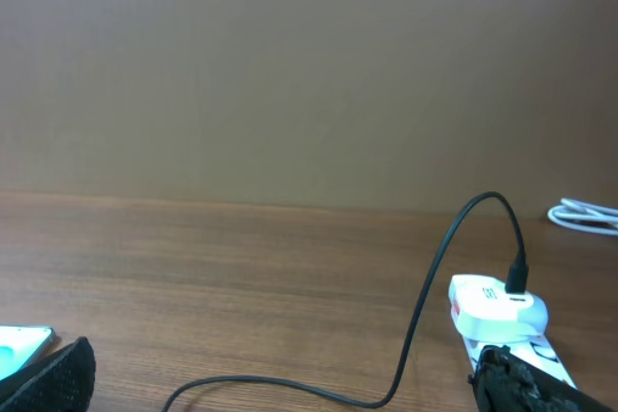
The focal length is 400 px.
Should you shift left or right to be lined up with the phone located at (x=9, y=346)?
Left
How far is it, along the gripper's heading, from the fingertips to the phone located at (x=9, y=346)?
194 mm
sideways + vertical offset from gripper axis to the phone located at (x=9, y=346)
Left: 245 mm / down: 176 mm
